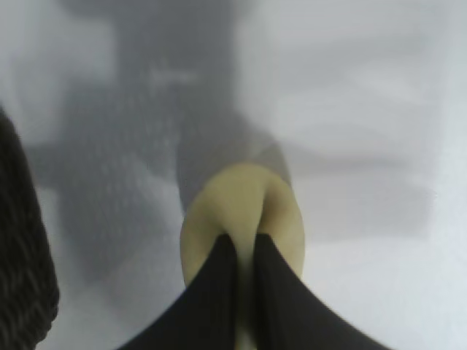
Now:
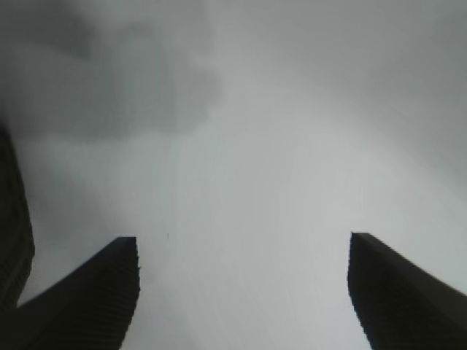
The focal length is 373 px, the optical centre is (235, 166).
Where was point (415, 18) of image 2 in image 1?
out of view
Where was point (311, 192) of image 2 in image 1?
out of view
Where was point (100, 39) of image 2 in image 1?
out of view
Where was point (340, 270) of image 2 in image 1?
out of view
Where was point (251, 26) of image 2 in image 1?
out of view
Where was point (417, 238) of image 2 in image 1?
out of view
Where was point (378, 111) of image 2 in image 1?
out of view
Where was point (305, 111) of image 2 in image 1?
out of view
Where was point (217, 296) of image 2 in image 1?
out of view
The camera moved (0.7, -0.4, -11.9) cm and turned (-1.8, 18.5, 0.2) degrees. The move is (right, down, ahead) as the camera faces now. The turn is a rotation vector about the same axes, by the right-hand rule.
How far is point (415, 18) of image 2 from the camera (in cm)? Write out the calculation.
Match in image 1: out of view, so can't triangulate
Depth ~ 27.9 cm
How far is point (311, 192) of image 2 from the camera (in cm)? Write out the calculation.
Match in image 1: out of view, so can't triangulate
Depth ~ 29.6 cm
